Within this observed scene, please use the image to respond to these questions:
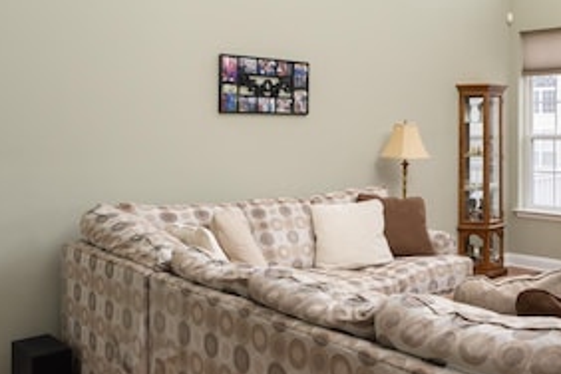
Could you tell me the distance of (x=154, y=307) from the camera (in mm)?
2688

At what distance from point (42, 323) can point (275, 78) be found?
2021mm

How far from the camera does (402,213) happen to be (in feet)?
14.4

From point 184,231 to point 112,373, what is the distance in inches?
28.6

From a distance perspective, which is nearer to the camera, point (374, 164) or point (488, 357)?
point (488, 357)

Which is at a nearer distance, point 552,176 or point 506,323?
point 506,323

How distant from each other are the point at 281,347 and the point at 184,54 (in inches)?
96.2

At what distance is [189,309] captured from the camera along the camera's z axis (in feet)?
7.98

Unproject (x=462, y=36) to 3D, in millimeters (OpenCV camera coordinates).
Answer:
(1691, -1396, 5599)

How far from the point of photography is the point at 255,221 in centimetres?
397

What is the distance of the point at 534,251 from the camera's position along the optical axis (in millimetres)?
5932

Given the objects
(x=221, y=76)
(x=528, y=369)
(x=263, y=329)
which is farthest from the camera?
(x=221, y=76)

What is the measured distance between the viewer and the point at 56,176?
11.6 feet

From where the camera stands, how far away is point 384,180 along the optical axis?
16.9 feet

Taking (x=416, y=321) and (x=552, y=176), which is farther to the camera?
(x=552, y=176)

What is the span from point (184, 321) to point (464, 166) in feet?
12.4

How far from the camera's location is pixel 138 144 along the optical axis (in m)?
3.82

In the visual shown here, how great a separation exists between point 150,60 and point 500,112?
129 inches

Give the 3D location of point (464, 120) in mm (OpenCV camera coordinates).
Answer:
(1682, -607, 5541)

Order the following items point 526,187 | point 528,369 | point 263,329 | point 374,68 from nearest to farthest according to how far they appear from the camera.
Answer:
point 528,369 < point 263,329 < point 374,68 < point 526,187

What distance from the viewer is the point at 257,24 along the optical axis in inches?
168

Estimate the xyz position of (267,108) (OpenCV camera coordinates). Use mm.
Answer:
(-70, -540, 4350)

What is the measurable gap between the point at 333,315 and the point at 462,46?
4392 millimetres
